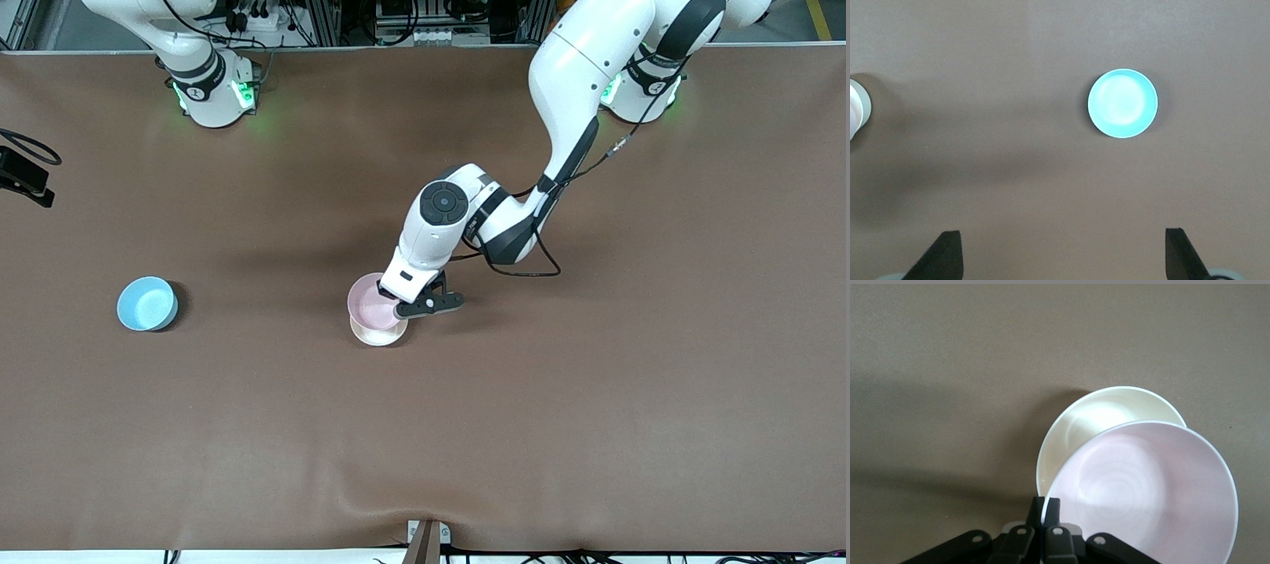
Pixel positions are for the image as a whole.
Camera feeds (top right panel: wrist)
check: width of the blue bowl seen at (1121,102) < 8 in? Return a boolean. True
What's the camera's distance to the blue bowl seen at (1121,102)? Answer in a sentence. Its depth is about 24.4 in.
